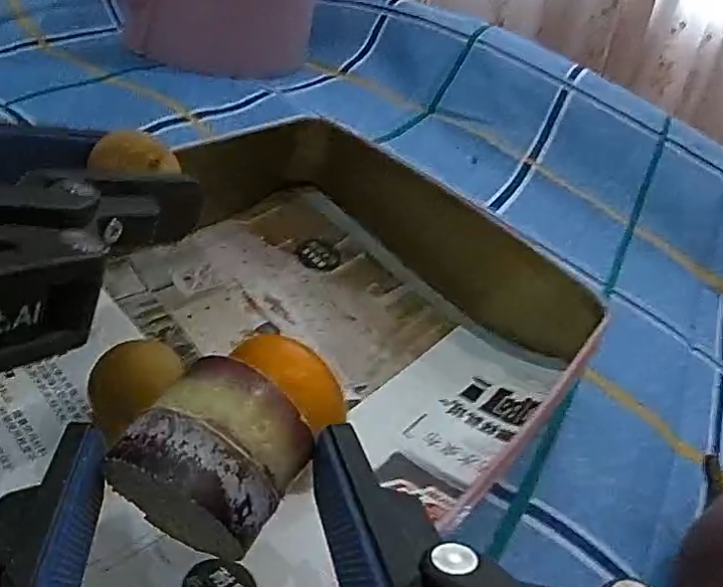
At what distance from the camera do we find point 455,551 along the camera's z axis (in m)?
0.08

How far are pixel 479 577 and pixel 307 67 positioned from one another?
41.6cm

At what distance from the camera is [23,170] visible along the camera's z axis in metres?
0.14

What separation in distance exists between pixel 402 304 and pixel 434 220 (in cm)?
3.5

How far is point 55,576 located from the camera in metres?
0.07

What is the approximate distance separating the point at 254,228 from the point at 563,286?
0.13 metres

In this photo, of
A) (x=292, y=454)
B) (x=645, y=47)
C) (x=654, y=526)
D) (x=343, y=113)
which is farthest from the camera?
(x=645, y=47)

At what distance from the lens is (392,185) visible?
0.25 metres

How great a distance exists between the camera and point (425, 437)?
0.20 meters

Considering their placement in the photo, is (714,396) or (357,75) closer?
(714,396)

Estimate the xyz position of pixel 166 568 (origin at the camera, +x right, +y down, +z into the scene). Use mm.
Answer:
(-46, 70, 139)

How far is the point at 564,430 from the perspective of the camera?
222 mm

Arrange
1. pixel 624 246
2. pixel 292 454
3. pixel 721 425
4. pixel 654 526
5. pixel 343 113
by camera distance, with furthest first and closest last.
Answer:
pixel 343 113 > pixel 624 246 > pixel 721 425 > pixel 654 526 > pixel 292 454

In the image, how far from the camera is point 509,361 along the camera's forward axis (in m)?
0.23

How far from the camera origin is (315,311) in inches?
9.11

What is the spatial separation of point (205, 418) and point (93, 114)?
25.1cm

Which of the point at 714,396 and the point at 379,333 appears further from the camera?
the point at 714,396

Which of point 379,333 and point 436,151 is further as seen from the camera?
point 436,151

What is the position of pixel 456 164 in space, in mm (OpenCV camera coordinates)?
(60, -77, 370)

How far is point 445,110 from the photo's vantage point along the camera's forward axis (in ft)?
1.36

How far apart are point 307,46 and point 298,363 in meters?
0.34

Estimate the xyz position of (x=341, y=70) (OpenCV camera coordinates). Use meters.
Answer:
(-0.010, -0.165, 0.442)

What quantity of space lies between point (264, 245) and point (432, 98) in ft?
0.74
